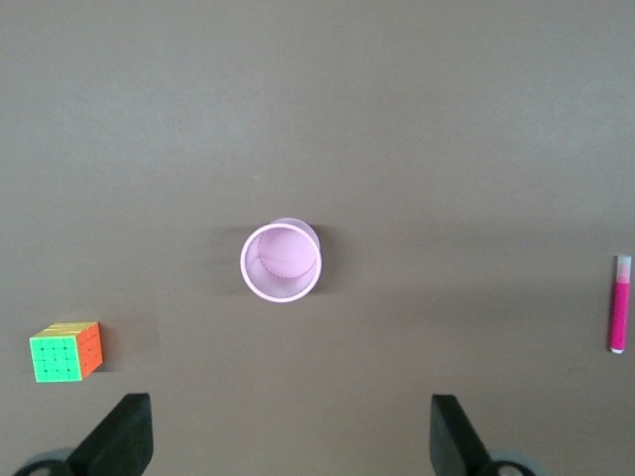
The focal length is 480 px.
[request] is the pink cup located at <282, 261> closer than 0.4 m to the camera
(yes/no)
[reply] no
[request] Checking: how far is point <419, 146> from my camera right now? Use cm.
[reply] roughly 60.4 cm
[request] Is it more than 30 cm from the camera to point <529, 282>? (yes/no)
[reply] yes
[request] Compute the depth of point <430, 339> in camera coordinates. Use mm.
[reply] roughly 638 mm
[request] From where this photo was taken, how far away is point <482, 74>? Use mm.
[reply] roughly 590 mm
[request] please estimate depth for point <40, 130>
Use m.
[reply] roughly 0.610 m
